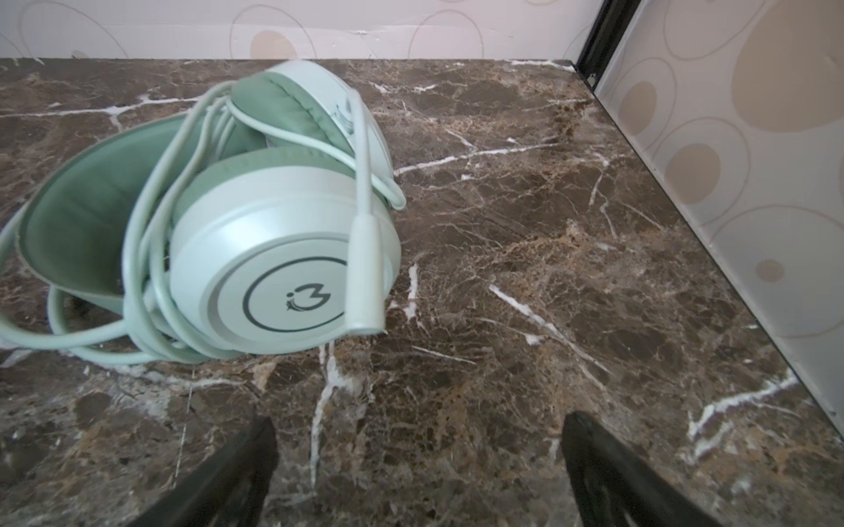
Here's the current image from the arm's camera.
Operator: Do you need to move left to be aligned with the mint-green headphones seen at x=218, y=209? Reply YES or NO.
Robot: YES
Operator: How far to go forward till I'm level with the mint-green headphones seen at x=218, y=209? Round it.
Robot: 4 centimeters ahead.
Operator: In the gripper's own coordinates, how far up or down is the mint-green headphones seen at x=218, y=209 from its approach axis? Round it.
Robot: The gripper should go 5 centimeters up.
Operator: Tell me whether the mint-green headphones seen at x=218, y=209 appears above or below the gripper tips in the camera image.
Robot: The mint-green headphones seen at x=218, y=209 appears above the gripper tips in the camera image.
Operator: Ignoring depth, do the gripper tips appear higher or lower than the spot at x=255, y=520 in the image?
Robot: The gripper tips are higher in the image.
